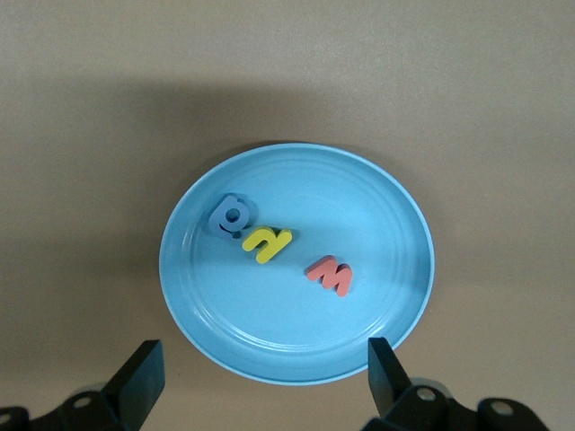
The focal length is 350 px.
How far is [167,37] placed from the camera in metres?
0.219

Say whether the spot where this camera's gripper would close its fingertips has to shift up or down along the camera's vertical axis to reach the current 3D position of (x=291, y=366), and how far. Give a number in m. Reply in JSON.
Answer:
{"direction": "down", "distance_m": 0.065}

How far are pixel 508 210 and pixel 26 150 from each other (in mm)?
351

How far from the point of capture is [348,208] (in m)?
0.253

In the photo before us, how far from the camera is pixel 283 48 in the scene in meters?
0.221

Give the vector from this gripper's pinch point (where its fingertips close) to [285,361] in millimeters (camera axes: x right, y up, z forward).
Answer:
(7, -61, 125)

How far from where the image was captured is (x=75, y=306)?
0.941ft

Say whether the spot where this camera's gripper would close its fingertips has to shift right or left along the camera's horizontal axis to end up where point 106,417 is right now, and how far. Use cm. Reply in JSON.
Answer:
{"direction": "left", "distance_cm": 3.9}

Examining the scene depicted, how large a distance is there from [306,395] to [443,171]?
23.0 cm

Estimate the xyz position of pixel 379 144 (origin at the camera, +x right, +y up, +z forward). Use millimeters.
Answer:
(63, 51, 241)

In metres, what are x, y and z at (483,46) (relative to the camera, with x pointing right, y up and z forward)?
(0.124, 0.109, 0.220)

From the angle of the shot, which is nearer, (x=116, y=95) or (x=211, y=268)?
(x=116, y=95)

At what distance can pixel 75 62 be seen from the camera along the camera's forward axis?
0.223 m

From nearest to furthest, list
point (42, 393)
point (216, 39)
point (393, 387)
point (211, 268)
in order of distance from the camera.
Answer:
1. point (393, 387)
2. point (216, 39)
3. point (211, 268)
4. point (42, 393)

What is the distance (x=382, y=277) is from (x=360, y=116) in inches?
4.80

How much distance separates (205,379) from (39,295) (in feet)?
0.514

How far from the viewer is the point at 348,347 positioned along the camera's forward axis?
285mm

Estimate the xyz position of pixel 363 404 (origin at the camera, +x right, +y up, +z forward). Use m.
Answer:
(0.069, -0.176, 0.323)

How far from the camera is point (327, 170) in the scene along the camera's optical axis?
0.239 metres

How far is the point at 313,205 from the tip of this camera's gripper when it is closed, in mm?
115

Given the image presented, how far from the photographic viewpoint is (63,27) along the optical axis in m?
0.217

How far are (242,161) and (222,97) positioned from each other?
46mm

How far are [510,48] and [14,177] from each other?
1.150ft

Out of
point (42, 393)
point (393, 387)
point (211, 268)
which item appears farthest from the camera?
point (42, 393)

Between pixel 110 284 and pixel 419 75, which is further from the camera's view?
pixel 110 284

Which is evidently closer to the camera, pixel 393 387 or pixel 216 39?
pixel 393 387

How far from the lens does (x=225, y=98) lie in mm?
231
